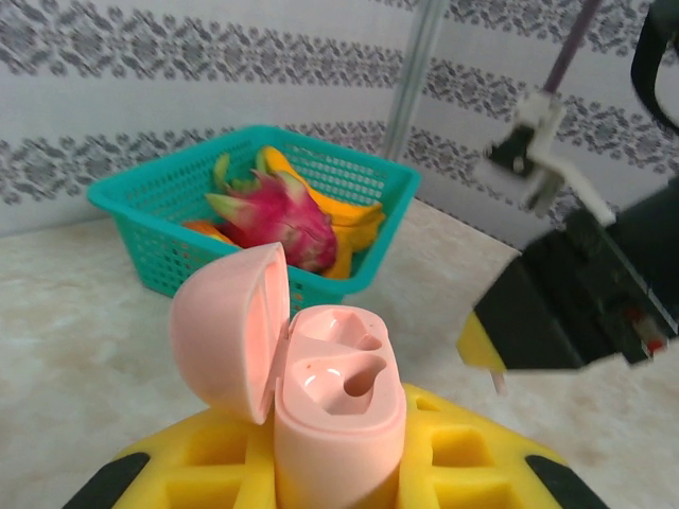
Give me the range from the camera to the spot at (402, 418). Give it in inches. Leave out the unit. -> 2.5
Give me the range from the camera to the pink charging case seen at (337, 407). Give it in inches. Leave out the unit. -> 2.9
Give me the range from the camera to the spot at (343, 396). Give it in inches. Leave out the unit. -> 2.9
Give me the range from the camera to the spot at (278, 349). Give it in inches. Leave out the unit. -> 3.2
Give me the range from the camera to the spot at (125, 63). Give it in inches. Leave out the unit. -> 18.1
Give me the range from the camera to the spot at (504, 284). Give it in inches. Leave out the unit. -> 8.1
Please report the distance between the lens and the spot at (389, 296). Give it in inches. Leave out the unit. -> 19.8
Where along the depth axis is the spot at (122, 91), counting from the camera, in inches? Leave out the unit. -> 18.6
